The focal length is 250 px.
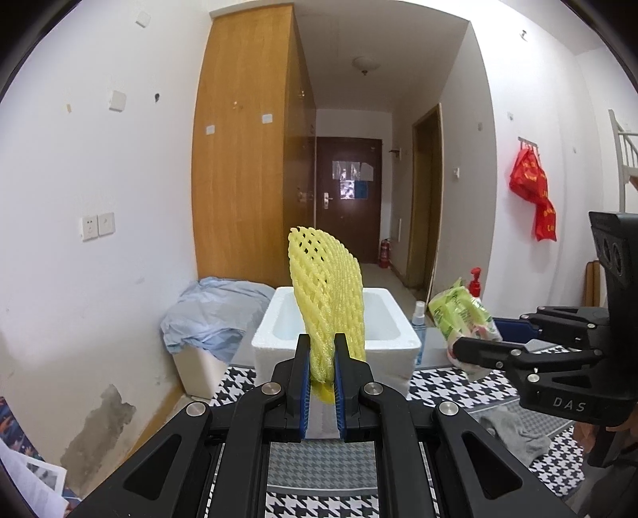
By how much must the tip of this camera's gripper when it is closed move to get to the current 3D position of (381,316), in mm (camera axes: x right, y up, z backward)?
(87, -23, -213)

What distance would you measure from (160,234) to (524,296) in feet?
7.602

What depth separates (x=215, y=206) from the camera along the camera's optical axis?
1.338 m

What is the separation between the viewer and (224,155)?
4.057 feet

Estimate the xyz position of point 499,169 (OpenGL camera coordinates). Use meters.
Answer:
(1.067, 0.647, -1.076)

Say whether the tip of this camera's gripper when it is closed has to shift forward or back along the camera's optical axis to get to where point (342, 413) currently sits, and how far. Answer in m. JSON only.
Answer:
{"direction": "back", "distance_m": 0.058}

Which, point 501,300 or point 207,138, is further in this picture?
point 501,300

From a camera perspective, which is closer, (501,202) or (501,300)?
(501,202)

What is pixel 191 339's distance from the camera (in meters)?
1.007

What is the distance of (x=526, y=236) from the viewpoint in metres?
1.182

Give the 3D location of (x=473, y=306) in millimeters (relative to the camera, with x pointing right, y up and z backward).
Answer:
(121, -23, -167)

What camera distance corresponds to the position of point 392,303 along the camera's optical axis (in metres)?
0.338

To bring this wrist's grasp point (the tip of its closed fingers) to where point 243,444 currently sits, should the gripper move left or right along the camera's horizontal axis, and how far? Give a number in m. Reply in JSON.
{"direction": "left", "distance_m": 0.021}

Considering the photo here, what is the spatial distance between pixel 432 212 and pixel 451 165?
789 millimetres

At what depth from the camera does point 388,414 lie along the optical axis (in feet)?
0.216

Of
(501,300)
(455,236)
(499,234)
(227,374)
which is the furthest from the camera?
(455,236)

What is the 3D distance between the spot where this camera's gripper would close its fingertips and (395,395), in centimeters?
6.2

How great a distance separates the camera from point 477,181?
1328 millimetres

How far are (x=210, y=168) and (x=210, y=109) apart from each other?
39.7 centimetres

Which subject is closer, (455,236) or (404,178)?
(455,236)

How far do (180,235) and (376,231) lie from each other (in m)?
3.144

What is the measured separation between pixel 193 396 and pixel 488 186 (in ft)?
7.218

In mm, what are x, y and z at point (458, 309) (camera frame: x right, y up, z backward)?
(109, -26, -172)

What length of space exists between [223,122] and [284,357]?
147.3cm

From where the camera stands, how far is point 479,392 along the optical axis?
1.110ft

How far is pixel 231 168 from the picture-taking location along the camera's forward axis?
4.146ft

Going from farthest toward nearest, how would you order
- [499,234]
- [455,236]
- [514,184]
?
1. [455,236]
2. [499,234]
3. [514,184]
